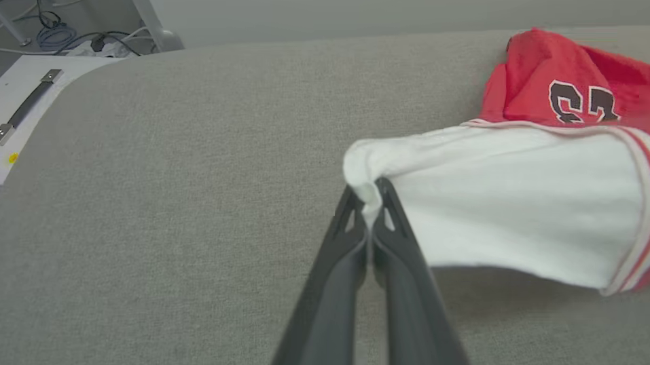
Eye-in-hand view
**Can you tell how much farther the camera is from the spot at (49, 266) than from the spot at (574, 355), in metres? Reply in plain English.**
Depth difference is 0.065 m.

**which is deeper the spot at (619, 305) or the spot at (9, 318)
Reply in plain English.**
The spot at (9, 318) is more distant.

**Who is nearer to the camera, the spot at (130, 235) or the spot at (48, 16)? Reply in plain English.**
It looks like the spot at (130, 235) is nearer.

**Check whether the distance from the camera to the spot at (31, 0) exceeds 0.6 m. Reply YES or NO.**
YES.

